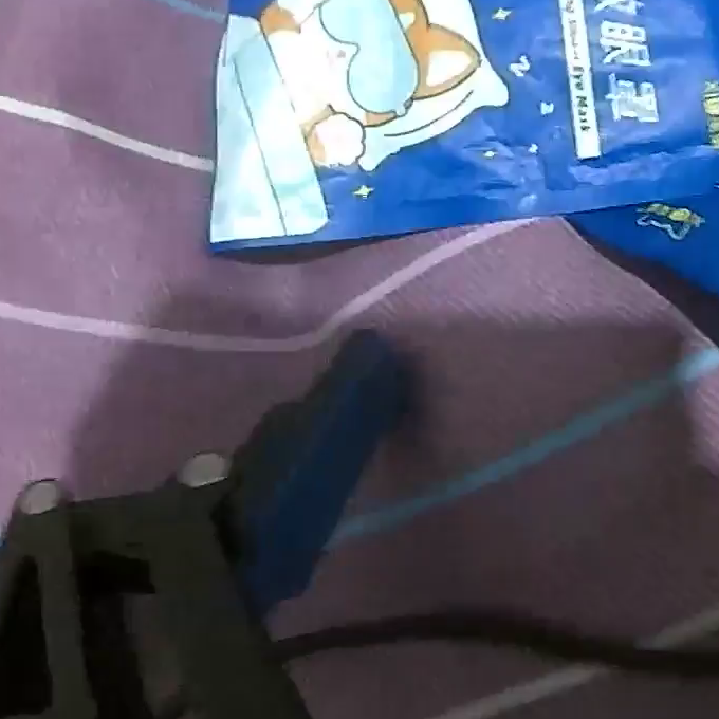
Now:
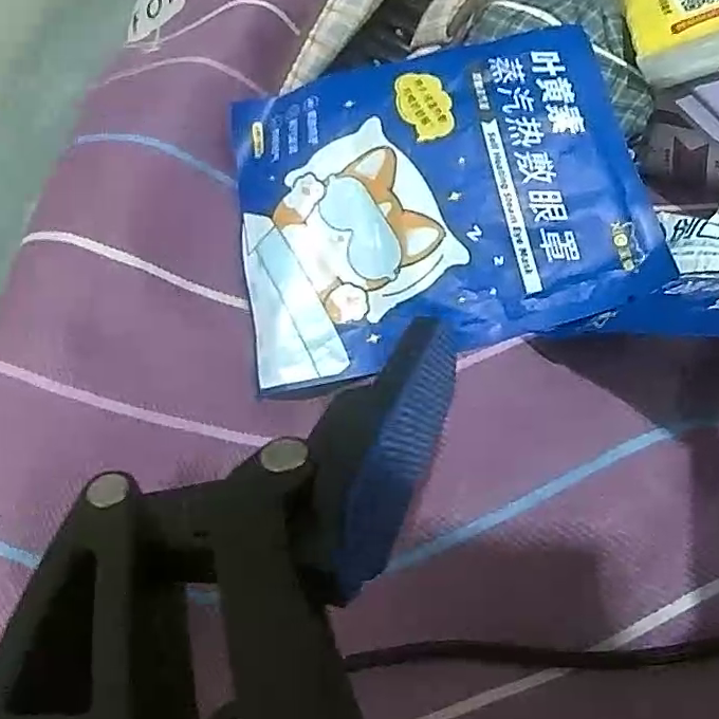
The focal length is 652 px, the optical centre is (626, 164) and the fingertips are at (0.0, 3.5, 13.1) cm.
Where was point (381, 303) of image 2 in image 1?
[380, 145]
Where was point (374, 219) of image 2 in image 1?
[390, 33]
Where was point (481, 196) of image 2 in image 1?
[537, 18]
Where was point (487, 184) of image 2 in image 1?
[548, 5]
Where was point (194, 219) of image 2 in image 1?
[140, 56]
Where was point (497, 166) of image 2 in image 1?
out of view
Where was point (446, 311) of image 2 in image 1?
[466, 166]
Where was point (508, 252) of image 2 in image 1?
[561, 98]
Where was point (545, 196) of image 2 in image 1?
[623, 31]
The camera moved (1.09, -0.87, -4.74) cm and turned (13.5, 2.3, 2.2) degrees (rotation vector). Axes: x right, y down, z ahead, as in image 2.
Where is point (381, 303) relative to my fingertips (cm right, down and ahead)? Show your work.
Match in image 1: (380, 145)
Lens distortion: too large to triangulate
Depth by eye ≈ 16.6 cm
Right of the camera ≈ -6.7 cm
Down from the camera ≈ 3.8 cm
From the fingertips = (right, down, depth) - fingertips = (-6.7, 3.8, 16.6) - (0.0, 3.5, 13.1) = (-6.7, 0.3, 3.5) cm
Between the fingers? no
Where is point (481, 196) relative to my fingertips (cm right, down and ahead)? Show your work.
Match in image 1: (537, 18)
Lens distortion: too large to triangulate
Depth by eye ≈ 18.2 cm
Right of the camera = (x - centre x) * depth / focal length = (481 - 626) * 18.2 / 652 = -4.0 cm
Down from the camera = (y - centre y) * depth / focal length = (196 - 164) * 18.2 / 652 = 0.9 cm
From the fingertips = (right, down, depth) - fingertips = (-4.0, 0.9, 18.2) - (0.0, 3.5, 13.1) = (-4.0, -2.6, 5.1) cm
Between the fingers? no
